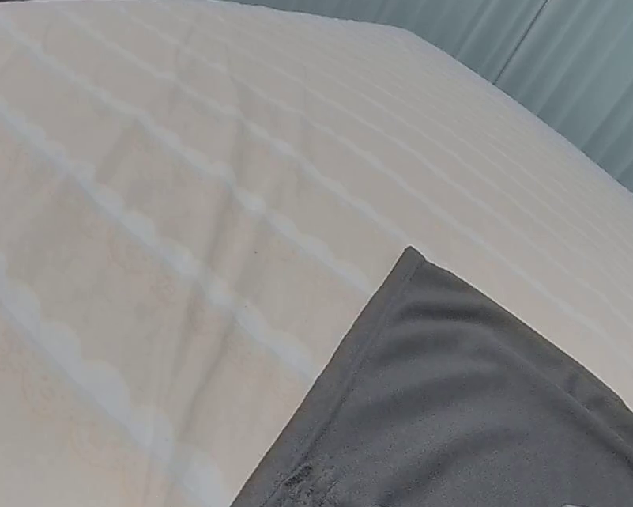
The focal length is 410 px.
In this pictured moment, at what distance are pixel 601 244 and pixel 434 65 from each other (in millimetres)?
654

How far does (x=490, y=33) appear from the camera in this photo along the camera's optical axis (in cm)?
139.4

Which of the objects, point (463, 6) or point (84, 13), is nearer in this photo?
point (84, 13)

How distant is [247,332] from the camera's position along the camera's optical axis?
0.660ft

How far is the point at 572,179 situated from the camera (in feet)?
2.44

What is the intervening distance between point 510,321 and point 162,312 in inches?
8.95

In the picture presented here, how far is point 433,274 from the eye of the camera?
0.908 ft

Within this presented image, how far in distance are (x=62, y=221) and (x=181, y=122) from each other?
0.14 m

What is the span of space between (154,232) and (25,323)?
0.279 ft

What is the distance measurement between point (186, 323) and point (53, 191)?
0.383 feet

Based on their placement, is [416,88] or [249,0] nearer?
[416,88]

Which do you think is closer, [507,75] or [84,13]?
[84,13]

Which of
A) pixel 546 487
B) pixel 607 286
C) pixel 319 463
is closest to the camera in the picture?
pixel 319 463

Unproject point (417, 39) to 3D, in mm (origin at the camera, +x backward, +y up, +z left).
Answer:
(-1246, 697, -306)

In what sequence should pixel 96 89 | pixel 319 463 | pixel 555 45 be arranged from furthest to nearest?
pixel 555 45 > pixel 96 89 > pixel 319 463

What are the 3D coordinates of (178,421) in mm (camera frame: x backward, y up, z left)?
(-156, -67, 58)

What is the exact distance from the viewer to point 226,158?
0.993ft

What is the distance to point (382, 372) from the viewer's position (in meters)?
0.21

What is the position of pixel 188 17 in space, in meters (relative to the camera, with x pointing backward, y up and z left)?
(-0.533, 0.328, 0.180)

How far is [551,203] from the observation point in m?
0.54

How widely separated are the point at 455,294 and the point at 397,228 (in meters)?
0.08

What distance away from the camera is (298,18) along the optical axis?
777 mm

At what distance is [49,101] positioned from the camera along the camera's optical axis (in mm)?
281
